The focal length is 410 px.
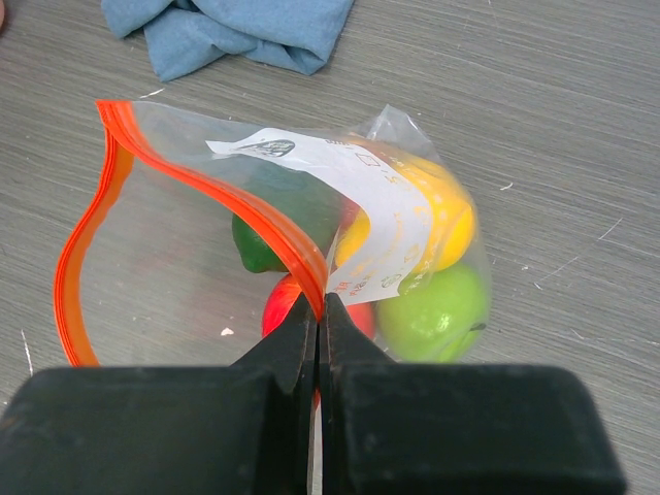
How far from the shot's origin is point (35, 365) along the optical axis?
0.34 meters

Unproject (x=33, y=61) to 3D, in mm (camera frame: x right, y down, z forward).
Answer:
(-292, -192, 403)

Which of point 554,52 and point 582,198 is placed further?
point 554,52

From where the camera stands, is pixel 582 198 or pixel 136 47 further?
pixel 136 47

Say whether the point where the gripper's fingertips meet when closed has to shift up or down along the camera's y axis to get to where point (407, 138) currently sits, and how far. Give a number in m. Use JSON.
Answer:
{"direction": "up", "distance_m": 0.120}

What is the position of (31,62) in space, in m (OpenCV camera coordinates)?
(-0.294, -0.191, 0.402)

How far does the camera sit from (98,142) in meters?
0.38

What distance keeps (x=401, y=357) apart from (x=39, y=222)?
0.34m

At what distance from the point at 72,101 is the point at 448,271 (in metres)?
0.39

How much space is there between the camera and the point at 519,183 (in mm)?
352

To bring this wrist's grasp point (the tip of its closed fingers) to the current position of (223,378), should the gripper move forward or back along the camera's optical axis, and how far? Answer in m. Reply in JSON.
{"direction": "back", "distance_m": 0.115}

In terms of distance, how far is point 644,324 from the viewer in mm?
325

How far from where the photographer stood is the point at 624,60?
1.209ft

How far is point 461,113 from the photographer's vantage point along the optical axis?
1.205 feet

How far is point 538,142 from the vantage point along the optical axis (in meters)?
0.36

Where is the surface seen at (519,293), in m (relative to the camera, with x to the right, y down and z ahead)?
(0.162, 0.034, 0.335)

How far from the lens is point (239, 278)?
35.0 centimetres

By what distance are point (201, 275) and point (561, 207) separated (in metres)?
0.32

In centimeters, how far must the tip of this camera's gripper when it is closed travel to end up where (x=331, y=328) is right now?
4.5

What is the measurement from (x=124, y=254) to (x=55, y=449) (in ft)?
1.20

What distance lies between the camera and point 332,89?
0.38 meters

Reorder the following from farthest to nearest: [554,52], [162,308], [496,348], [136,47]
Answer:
[136,47] → [554,52] → [162,308] → [496,348]

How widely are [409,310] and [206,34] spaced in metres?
0.30

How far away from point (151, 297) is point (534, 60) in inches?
16.15

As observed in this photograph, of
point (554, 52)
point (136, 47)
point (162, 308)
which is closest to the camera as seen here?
point (162, 308)

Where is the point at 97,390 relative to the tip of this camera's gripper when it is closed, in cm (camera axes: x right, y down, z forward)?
(-1.7, -0.6, -11.6)
